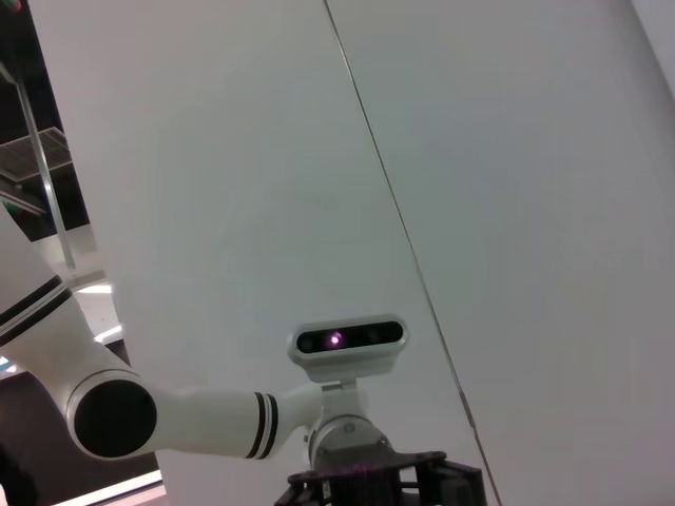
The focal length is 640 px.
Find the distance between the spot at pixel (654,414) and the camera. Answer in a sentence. The camera is 78.0cm from the spot at pixel (654,414).
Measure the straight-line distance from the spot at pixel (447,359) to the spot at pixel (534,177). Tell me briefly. Approximately 25.8cm.
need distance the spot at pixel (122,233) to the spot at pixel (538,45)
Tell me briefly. 59.9cm or so.
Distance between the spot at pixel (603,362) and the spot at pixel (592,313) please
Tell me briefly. Roughly 6.0cm in a straight line.
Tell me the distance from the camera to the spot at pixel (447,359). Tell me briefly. About 80.1cm.
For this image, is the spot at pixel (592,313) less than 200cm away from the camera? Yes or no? Yes
